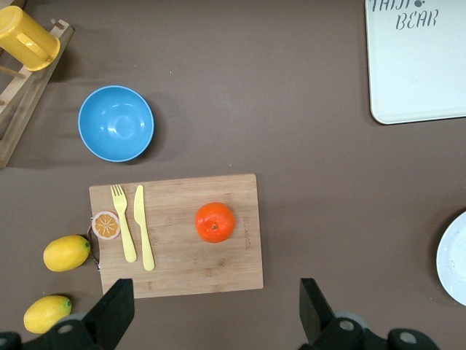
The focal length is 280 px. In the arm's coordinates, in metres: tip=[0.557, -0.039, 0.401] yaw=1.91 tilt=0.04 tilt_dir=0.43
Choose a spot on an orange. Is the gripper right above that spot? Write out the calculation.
Orange: pixel (215, 222)
Where the gripper would land: (229, 183)
Error right in the image ≈ -0.025 m
Error up in the image ≈ -0.060 m
Image right, in the arm's axes = (cos(yaw), sin(yaw)) = (cos(1.91), sin(1.91)) = (-0.333, 0.943)
Image up, in the arm's axes = (-sin(yaw), cos(yaw)) = (-0.943, -0.333)
Move = error right × image right + error up × image up = -0.025 × (-0.333, 0.943) + (-0.060) × (-0.943, -0.333) = (0.065, -0.004) m
Goal = tip + move = (0.557, -0.039) + (0.065, -0.004) = (0.622, -0.043) m
Length of the move = √(0.065² + (-0.004)²) = 0.065 m
Lined up (within 0.02 m)? 0.065 ≥ 0.02, so no
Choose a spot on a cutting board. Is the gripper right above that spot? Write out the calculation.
Cutting board: pixel (191, 265)
Where the gripper would land: (229, 183)
Error right in the image ≈ -0.081 m
Error up in the image ≈ -0.167 m
Image right, in the arm's axes = (cos(yaw), sin(yaw)) = (cos(1.91), sin(1.91)) = (-0.333, 0.943)
Image up, in the arm's axes = (-sin(yaw), cos(yaw)) = (-0.943, -0.333)
Move = error right × image right + error up × image up = -0.081 × (-0.333, 0.943) + (-0.167) × (-0.943, -0.333) = (0.184, -0.021) m
Goal = tip + move = (0.557, -0.039) + (0.184, -0.021) = (0.741, -0.060) m
Length of the move = √(0.184² + (-0.021)²) = 0.185 m
Lined up (within 0.02 m)? 0.185 ≥ 0.02, so no
